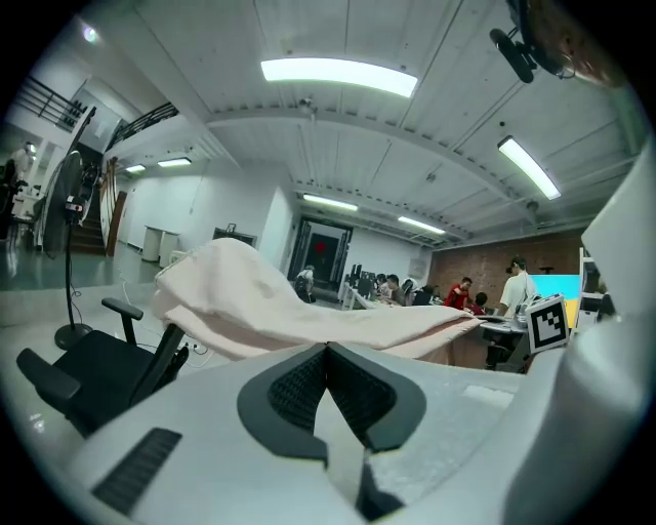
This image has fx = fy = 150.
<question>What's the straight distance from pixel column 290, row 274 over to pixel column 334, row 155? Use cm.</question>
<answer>Best guess: 381cm.</answer>
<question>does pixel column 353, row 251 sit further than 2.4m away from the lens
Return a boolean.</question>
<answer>true</answer>
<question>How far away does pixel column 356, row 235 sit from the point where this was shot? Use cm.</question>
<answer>Looks like 466cm.</answer>
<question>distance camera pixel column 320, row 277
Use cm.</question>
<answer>509cm or so.</answer>
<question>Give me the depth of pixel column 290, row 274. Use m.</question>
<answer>5.09m.</answer>
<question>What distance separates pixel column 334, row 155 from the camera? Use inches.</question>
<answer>It's 89in away.</answer>
